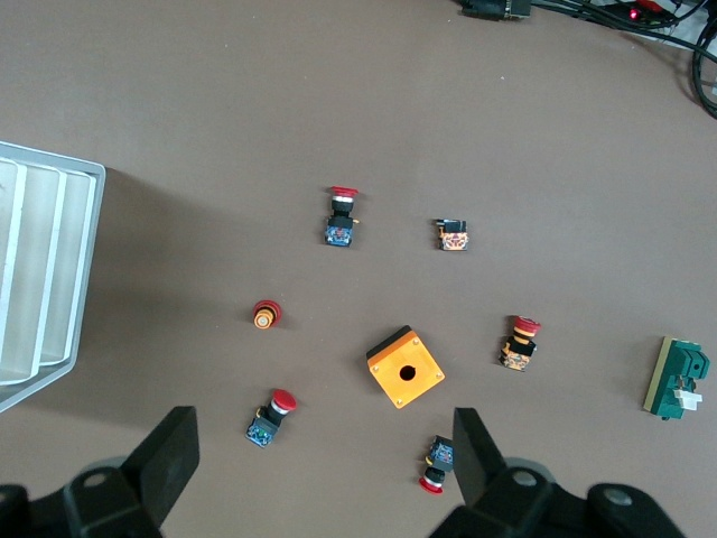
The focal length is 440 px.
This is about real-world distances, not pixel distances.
line length the spot at <113, 146> to the spot at <409, 116>	397 mm
the spot at <113, 146> depth from viewpoint	569 mm
lens-to-spot at <409, 116> distance	595 mm
